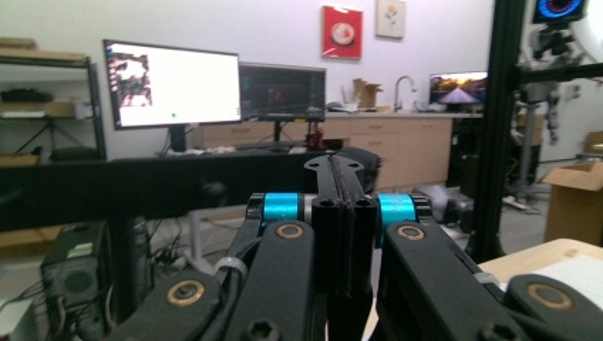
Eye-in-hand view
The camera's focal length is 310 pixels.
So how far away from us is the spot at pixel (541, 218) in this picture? 248 cm or so.
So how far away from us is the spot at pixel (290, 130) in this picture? 259 cm or so.
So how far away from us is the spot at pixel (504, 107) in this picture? 118 cm or so.
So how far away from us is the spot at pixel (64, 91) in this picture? 239 cm or so.
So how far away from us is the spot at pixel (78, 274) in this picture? 109 cm or so.
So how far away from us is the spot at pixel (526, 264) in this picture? 45 cm or so.
